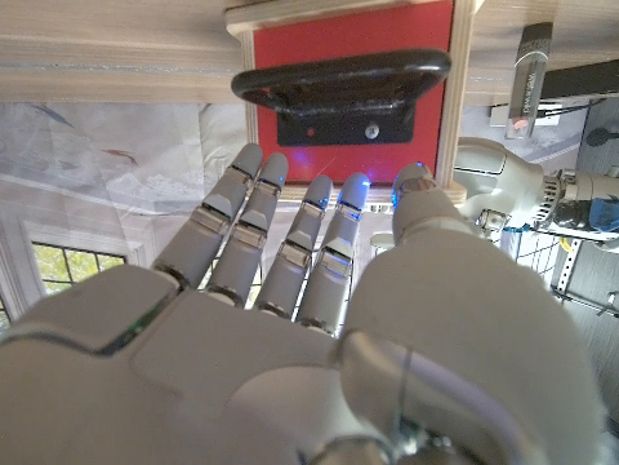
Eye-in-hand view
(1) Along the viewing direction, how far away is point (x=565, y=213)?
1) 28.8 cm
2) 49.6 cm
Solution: 1
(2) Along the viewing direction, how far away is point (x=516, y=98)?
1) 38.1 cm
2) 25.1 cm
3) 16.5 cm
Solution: 2
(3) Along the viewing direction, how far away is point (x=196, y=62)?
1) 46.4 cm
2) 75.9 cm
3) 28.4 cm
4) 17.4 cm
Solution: 3
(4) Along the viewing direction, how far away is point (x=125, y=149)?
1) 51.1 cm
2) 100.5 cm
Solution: 1
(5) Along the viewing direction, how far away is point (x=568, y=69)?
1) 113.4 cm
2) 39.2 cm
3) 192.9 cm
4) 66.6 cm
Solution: 2
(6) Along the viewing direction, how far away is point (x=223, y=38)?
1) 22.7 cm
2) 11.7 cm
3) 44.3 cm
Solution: 1
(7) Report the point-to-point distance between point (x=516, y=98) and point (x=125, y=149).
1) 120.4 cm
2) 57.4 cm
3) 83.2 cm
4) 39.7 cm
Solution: 2
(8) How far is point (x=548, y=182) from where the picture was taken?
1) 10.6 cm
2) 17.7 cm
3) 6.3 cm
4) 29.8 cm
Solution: 4
